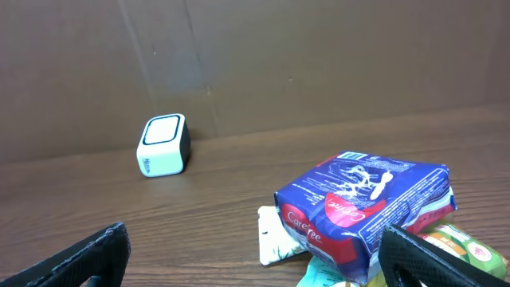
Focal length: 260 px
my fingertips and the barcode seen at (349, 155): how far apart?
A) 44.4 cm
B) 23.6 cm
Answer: B
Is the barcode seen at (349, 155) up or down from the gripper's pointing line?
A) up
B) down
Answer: B
